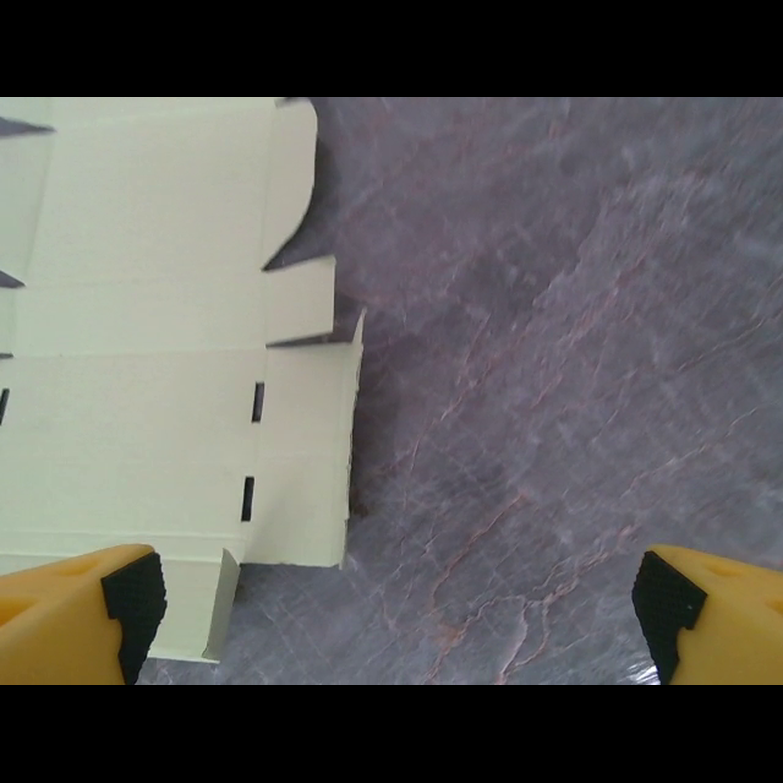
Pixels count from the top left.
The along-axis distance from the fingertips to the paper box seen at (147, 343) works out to 164 millimeters.
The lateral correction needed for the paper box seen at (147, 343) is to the left.
